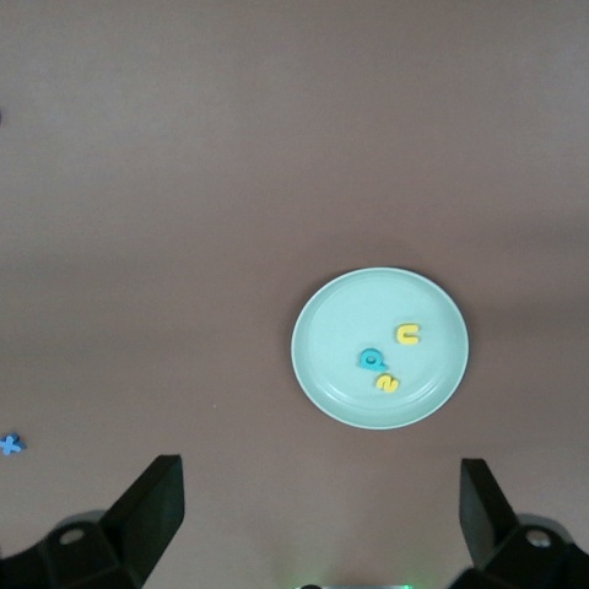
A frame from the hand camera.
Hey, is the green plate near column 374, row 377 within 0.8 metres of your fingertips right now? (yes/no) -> Yes.
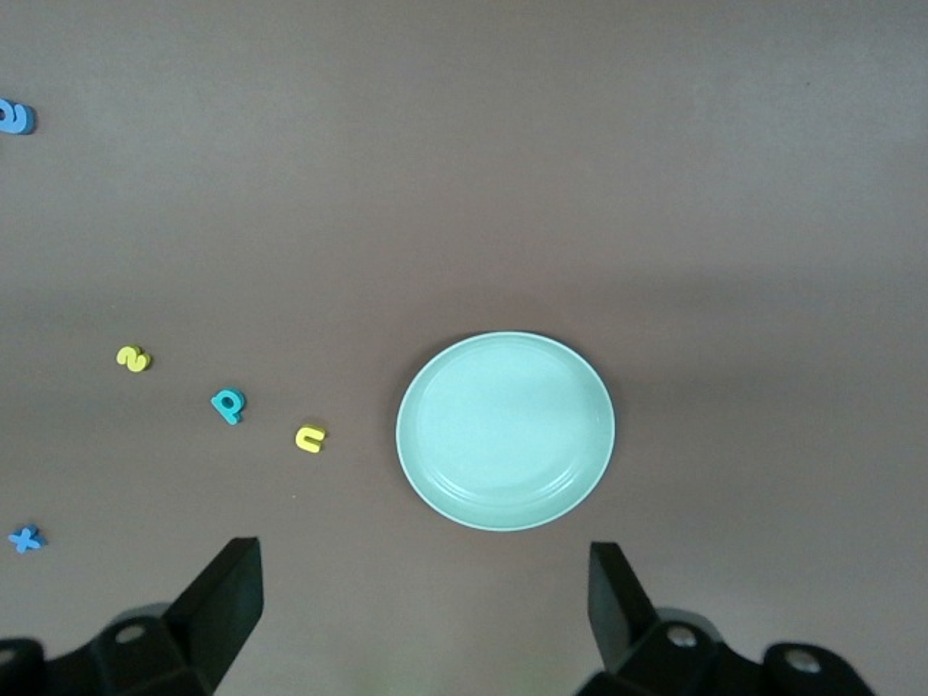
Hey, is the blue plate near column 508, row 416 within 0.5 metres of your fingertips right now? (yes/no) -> Yes.
